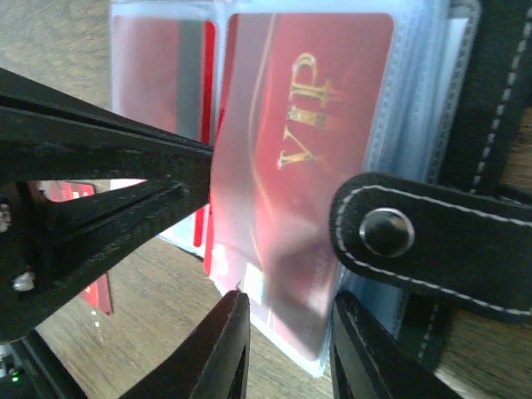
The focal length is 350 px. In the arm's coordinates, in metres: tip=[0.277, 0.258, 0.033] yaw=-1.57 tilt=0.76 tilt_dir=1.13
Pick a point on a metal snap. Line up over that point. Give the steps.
Metal snap: at (386, 229)
Spot straight below the gripper: (291, 309)
Offset right in the picture ≈ 0.031 m
Offset up in the picture ≈ 0.030 m
Picture right, in the arm's axes = (cos(yaw), sin(yaw)) = (cos(-1.57), sin(-1.57)) = (0.001, -1.000)
Picture up, in the arm's axes = (-sin(yaw), cos(yaw)) = (1.000, 0.001)
Move = offset right × picture right + offset up × picture up = 0.031 × (0.001, -1.000) + 0.030 × (1.000, 0.001) = (0.030, -0.031) m
Target = tip + move = (0.277, 0.258) + (0.030, -0.031) = (0.307, 0.227) m
Distance to move = √(0.030² + (-0.031)²) = 0.043 m
Already lined up (within 0.02 m)? 0.043 ≥ 0.02, so no
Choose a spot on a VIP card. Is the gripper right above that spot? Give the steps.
VIP card: at (303, 150)
Spot straight below the gripper: (291, 309)
Offset right in the picture ≈ 0.004 m
Offset up in the picture ≈ 0.043 m
Picture right, in the arm's axes = (cos(yaw), sin(yaw)) = (cos(-1.57), sin(-1.57)) = (0.001, -1.000)
Picture up, in the arm's axes = (-sin(yaw), cos(yaw)) = (1.000, 0.001)
Move = offset right × picture right + offset up × picture up = 0.004 × (0.001, -1.000) + 0.043 × (1.000, 0.001) = (0.043, -0.004) m
Target = tip + move = (0.277, 0.258) + (0.043, -0.004) = (0.320, 0.254) m
Distance to move = √(0.043² + (-0.004)²) = 0.043 m
Lined up (within 0.02 m)? 0.043 ≥ 0.02, so no
